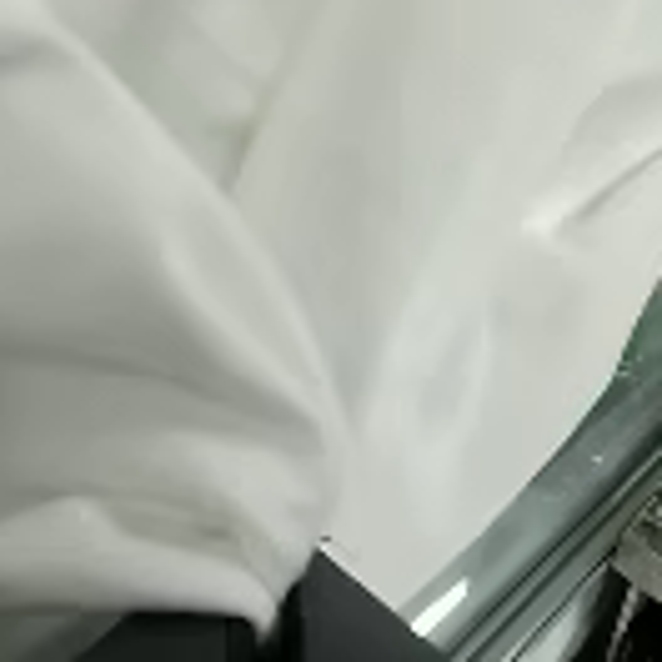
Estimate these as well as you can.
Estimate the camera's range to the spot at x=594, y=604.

52.8 cm.

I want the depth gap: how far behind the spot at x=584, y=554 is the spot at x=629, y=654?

8.1 cm.

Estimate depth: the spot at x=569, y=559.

47.2 cm.

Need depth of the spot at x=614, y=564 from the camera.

51.8 cm.

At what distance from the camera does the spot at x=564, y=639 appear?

51.1 cm.

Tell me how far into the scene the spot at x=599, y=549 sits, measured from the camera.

49.9 cm.

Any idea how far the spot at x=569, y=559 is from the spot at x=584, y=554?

1.7 cm.

